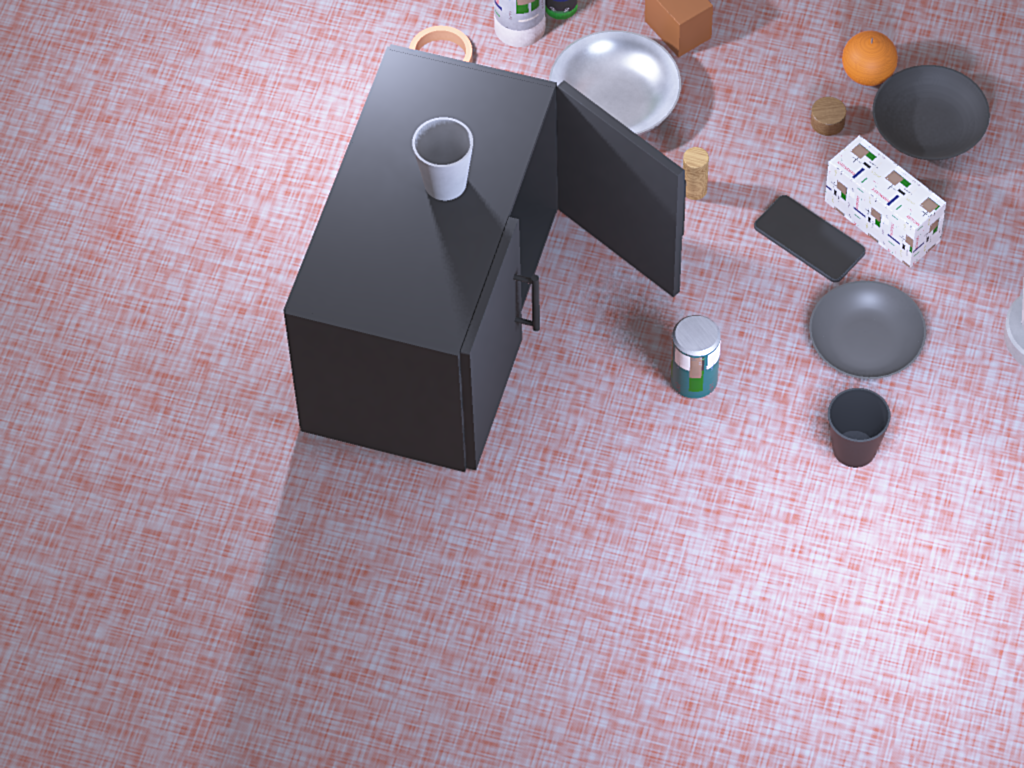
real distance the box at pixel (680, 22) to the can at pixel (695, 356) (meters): 0.60
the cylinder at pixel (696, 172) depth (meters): 4.94
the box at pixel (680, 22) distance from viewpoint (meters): 5.07
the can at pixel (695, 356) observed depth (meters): 4.73
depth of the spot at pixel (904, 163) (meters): 5.03
